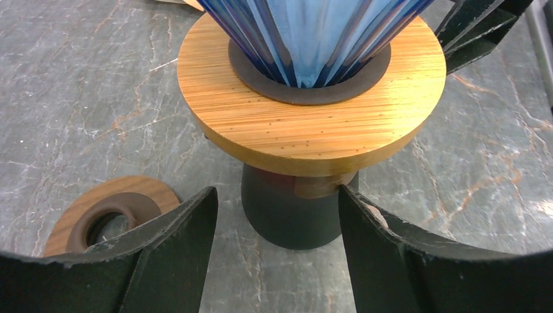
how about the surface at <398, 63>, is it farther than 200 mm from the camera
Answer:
Nope.
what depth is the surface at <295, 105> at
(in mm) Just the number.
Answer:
93
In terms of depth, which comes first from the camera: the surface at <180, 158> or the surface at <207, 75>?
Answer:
surface at <207, 75>
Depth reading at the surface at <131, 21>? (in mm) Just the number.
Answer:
367
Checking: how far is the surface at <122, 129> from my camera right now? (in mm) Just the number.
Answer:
272
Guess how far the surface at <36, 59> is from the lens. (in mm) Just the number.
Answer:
331
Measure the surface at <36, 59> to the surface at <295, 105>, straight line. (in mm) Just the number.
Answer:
391
